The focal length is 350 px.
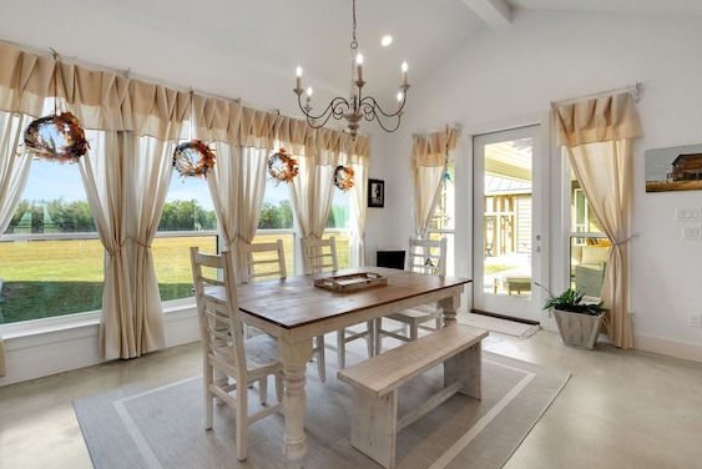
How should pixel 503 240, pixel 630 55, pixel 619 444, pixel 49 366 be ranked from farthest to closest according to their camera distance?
pixel 503 240 → pixel 630 55 → pixel 49 366 → pixel 619 444

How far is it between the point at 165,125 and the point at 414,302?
2.63 meters

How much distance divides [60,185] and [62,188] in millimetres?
33

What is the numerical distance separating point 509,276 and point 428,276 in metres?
1.83

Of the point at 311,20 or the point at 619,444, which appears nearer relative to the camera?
the point at 619,444

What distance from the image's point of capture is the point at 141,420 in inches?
84.1

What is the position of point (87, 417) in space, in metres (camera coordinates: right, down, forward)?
(-1.60, 1.11, 2.17)

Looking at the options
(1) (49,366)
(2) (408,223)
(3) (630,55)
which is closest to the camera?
(1) (49,366)

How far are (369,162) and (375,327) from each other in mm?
2751

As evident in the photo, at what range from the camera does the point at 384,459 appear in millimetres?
1766

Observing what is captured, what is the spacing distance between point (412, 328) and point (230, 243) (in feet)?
6.44

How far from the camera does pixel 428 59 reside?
177 inches

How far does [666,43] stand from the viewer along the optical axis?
3063 millimetres

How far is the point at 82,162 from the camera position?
8.95 ft

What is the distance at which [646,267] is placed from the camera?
325 cm

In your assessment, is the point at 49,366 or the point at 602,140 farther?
the point at 602,140

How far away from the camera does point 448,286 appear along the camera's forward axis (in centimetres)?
253

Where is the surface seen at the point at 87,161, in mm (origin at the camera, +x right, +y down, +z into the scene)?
(-2070, -576, 2740)

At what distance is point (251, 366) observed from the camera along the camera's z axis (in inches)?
76.2

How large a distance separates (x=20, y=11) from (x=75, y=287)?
2091 mm

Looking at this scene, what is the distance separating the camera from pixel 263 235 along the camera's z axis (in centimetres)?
405

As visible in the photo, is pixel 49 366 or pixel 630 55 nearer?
pixel 49 366

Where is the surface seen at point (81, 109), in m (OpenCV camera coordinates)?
(-2.09, -0.97, 2.69)
